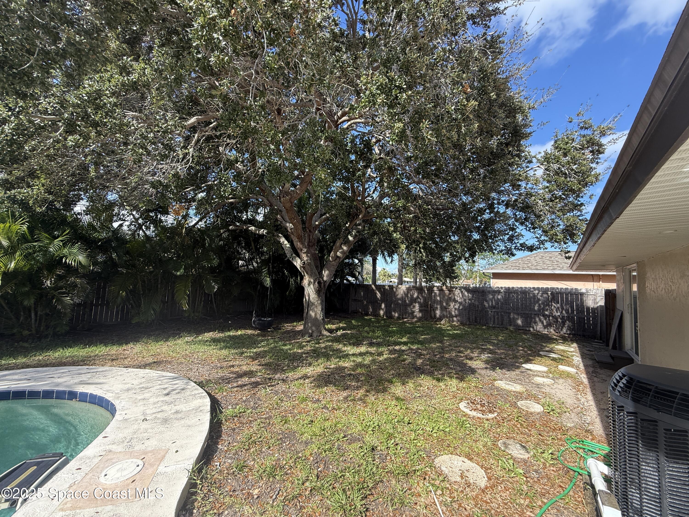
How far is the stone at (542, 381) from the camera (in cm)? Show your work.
Endpoints: (533, 379), (554, 382)
True span ~ 36.3 cm
Span in pixels = sqrt((554 - 533)**2 + (382 - 379)**2) = 21 px
Focal length ~ 280 px
Distance from the camera = focal length * true span / span in pixels = 280 * 36.3 / 21 = 484.0 cm
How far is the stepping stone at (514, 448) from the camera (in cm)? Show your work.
Endpoints: (498, 440), (529, 456)
True span ~ 34.1 cm
Span in pixels = sqrt((529 - 498)**2 + (456 - 440)**2) = 35 px
Distance from the camera = focal length * true span / span in pixels = 280 * 34.1 / 35 = 272.8 cm
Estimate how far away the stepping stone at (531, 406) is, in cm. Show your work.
Endpoints: (516, 402), (543, 409)
True span ~ 37.8 cm
Span in pixels = sqrt((543 - 516)**2 + (409 - 402)**2) = 28 px
Distance from the camera = focal length * true span / span in pixels = 280 * 37.8 / 28 = 378.0 cm
